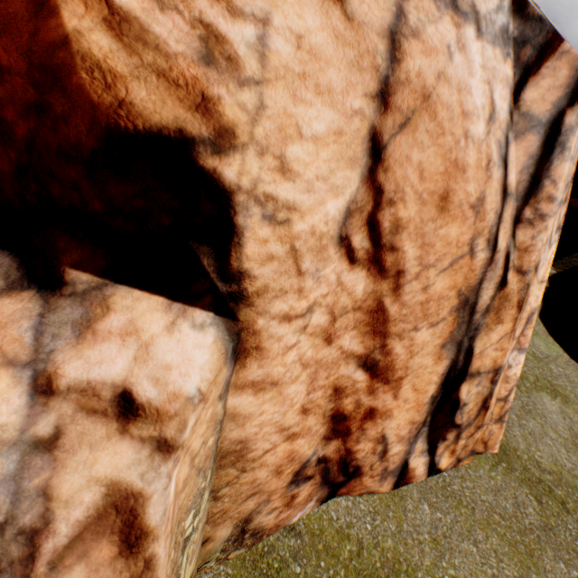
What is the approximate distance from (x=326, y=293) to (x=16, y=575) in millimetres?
2718

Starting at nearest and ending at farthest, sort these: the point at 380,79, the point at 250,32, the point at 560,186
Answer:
the point at 250,32 < the point at 380,79 < the point at 560,186

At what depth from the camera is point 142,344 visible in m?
2.02

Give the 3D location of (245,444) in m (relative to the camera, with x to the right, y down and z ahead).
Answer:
(-0.48, 1.71, 3.17)

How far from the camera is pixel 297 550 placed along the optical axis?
432 centimetres

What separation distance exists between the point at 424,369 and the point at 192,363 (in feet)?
12.5

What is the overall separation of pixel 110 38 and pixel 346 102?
1678 millimetres

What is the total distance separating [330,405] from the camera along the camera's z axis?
3881mm

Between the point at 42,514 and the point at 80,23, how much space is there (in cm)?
253

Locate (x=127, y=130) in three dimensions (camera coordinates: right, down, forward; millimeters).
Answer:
(-912, -897, 1635)

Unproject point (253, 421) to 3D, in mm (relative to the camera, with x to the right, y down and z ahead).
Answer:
(-380, 1410, 3080)

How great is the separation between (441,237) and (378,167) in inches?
56.2

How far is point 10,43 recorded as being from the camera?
1504 millimetres

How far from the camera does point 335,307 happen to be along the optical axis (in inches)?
126

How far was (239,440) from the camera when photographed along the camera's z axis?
309cm

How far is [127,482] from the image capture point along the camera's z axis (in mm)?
1663

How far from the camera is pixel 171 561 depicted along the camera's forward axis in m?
1.98

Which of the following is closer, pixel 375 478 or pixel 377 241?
pixel 377 241

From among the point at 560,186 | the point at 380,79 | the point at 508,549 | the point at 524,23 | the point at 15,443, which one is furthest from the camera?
the point at 508,549

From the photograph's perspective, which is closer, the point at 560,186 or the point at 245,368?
the point at 245,368

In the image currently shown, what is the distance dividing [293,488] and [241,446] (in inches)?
62.7

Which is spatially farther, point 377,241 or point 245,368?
point 377,241

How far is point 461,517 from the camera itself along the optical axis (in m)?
5.65
